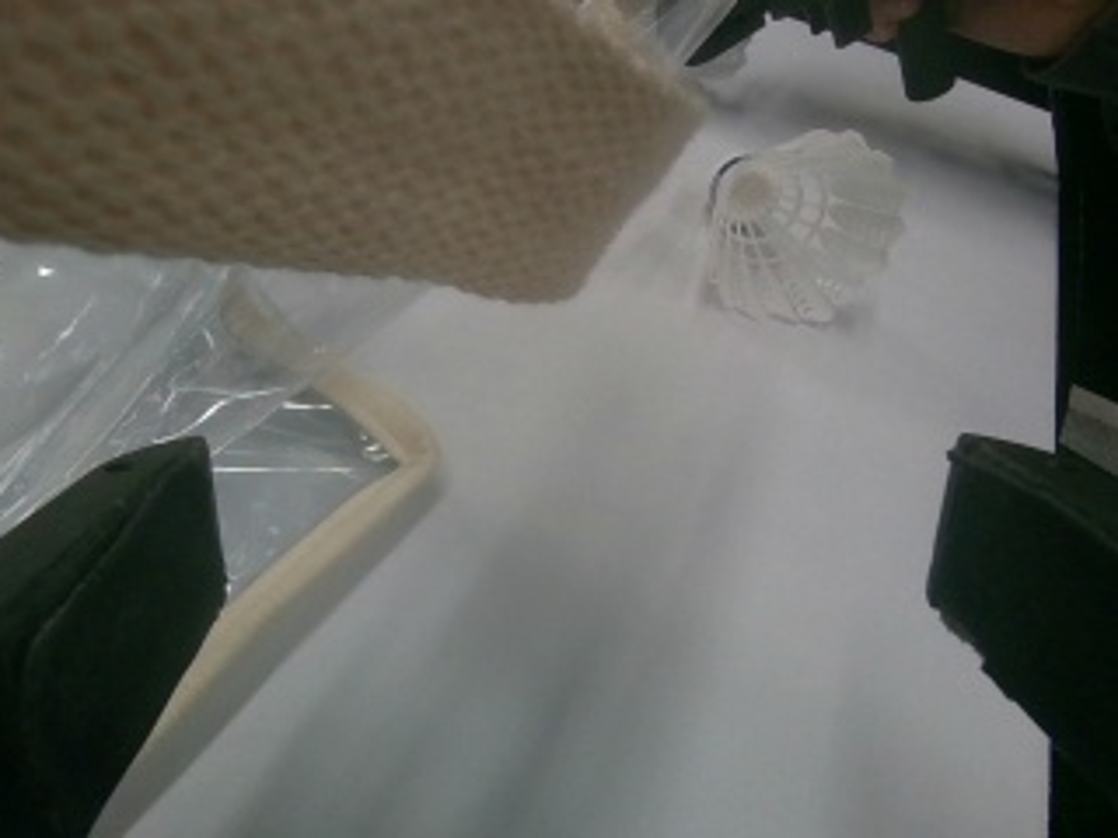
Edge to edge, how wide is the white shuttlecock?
7.1 centimeters
